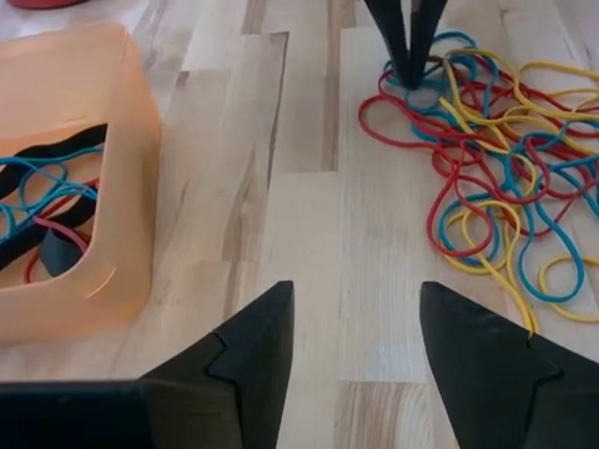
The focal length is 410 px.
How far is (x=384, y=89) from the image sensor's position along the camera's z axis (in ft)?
0.955

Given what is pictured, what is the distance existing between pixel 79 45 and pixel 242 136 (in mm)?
118

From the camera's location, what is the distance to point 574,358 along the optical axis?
0.204ft

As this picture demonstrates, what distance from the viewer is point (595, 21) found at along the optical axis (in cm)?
30.3

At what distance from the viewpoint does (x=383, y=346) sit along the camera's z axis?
7.71 inches

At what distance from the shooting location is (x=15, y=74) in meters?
0.280

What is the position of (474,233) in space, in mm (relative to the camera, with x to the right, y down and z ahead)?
(98, 5, 220)

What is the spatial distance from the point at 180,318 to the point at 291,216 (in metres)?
0.085

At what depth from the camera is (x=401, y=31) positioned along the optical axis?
0.250 meters

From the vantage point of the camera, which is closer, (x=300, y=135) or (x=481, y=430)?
(x=481, y=430)

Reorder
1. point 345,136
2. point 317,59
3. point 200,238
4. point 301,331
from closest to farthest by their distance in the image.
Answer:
point 301,331, point 200,238, point 345,136, point 317,59

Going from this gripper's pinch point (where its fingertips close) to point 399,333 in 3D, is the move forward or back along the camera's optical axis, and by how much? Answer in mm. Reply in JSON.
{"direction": "forward", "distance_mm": 90}

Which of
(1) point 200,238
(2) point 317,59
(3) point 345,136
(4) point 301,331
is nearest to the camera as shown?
(4) point 301,331

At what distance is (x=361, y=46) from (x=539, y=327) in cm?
24.3

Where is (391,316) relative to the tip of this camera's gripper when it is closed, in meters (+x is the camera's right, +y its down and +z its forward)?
(0.031, 0.027, 0.095)

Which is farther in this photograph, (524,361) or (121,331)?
(121,331)

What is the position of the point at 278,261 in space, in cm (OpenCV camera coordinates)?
(-1.1, 2.1, 22.9)

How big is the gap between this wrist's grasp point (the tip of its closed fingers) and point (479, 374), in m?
0.041

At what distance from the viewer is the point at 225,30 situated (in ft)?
1.172

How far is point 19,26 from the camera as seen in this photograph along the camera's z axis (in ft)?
1.326

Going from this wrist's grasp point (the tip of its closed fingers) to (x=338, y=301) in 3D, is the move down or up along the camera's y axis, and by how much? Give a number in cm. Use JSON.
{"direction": "down", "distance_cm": 2.0}

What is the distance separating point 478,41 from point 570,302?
0.704 feet

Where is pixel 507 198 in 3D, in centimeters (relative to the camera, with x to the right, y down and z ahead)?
(11.9, -1.5, 22.5)

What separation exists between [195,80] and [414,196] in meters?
0.199

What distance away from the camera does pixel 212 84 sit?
1.048ft

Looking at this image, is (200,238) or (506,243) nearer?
(506,243)
